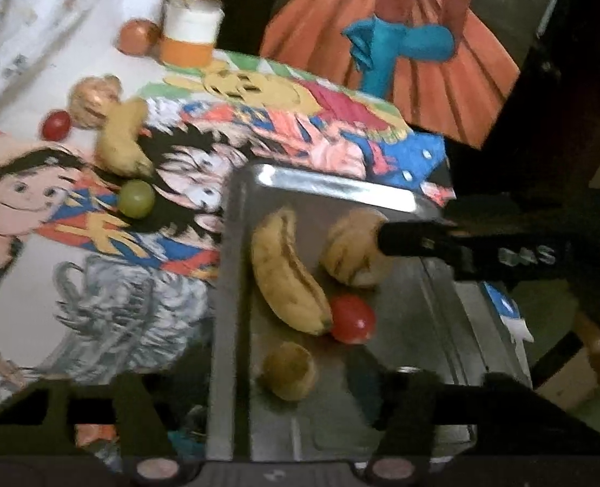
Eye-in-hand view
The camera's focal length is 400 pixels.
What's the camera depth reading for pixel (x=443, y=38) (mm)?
786
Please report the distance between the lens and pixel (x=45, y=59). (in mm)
372
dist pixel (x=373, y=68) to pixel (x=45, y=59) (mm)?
688
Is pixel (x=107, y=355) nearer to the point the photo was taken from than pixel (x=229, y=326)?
yep
